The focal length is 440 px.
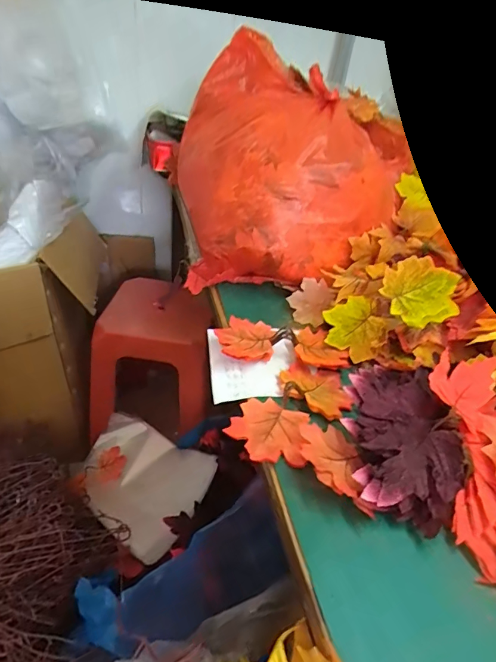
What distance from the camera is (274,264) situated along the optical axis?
27.15 inches

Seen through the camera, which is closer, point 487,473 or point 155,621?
point 487,473

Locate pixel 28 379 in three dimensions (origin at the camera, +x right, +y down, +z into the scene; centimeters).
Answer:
(-53.0, 11.6, 106.2)

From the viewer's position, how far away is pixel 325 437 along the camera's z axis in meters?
0.47

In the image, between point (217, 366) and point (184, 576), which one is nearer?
point (217, 366)

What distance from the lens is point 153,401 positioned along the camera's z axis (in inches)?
55.45

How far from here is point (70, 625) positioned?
2.619 ft

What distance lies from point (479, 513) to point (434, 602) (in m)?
0.09

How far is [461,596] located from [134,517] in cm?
81.3

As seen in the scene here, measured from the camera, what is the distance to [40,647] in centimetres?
72.6

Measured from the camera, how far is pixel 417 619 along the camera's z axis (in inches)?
14.02

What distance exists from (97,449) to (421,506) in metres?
0.92

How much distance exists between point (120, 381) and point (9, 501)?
16.12 inches

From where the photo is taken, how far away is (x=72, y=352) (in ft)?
3.62

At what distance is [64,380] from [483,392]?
0.98m

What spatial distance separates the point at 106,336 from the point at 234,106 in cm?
58.8

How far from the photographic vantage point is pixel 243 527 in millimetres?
801

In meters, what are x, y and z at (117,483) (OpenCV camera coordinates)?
(-0.324, 0.379, 1.092)

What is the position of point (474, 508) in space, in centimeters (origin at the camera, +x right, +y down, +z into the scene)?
(20.7, 16.2, 40.2)

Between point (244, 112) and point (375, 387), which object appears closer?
point (375, 387)

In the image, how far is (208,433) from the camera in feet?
3.56

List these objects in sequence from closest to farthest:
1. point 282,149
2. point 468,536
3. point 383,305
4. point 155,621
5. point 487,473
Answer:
point 468,536
point 487,473
point 383,305
point 282,149
point 155,621

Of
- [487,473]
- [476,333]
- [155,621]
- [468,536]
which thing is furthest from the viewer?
[155,621]
